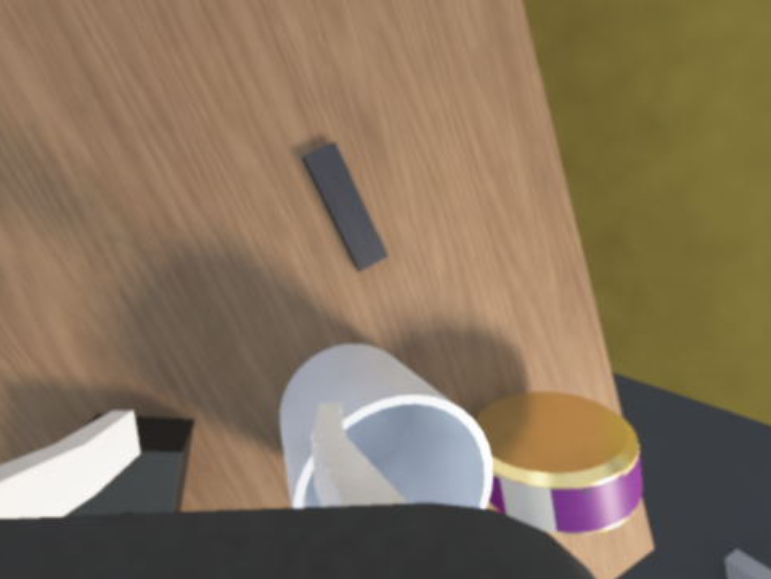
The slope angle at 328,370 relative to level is 90°.
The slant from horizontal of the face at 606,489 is 7°.
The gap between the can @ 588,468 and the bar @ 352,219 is 11 cm.
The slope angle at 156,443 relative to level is 90°.
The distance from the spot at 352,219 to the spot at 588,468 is 17 cm.
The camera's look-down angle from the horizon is 70°.
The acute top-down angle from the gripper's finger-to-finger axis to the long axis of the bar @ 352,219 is 65°.
